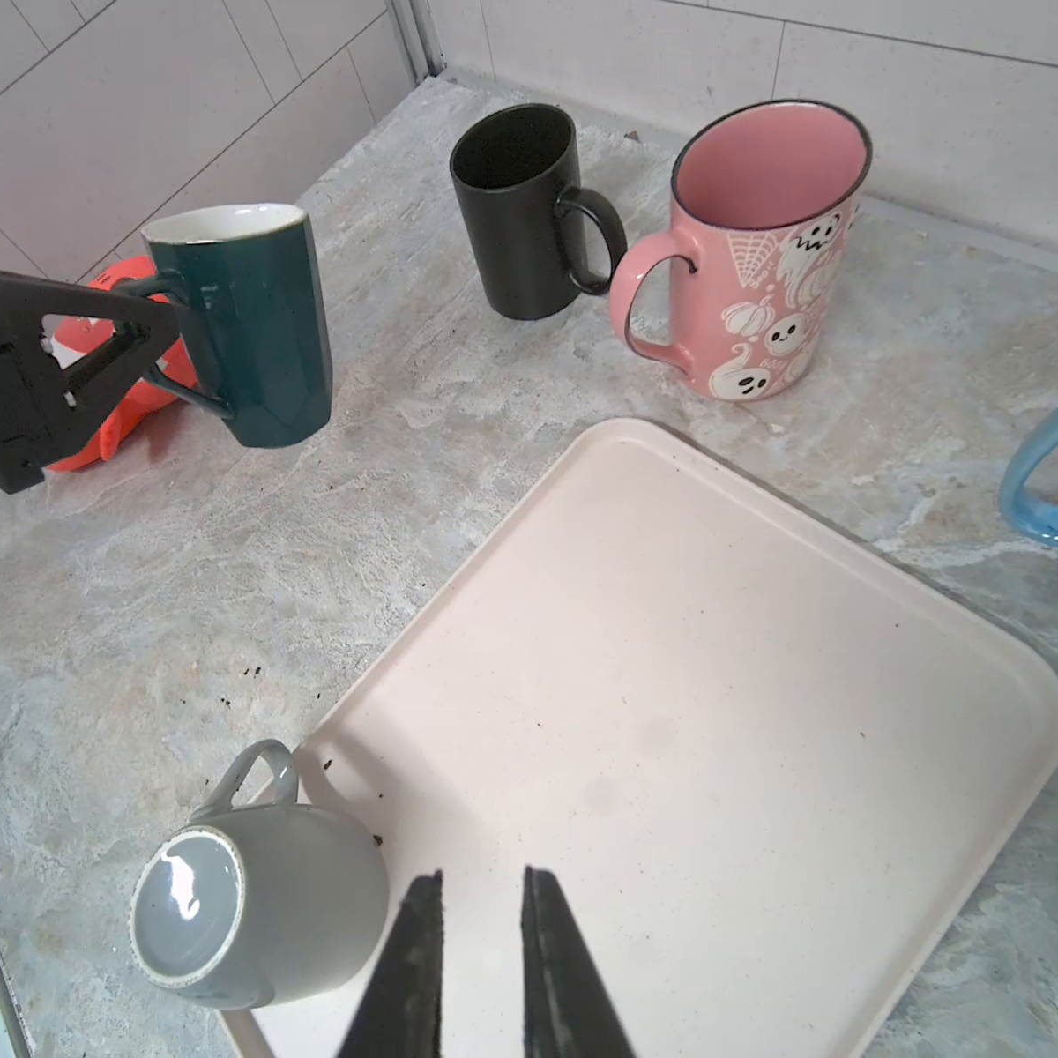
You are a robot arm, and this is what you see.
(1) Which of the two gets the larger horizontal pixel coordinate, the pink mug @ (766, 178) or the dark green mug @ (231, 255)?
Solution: the pink mug
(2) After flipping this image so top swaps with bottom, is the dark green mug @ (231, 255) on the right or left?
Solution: left
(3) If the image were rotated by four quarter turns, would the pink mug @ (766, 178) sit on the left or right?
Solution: right
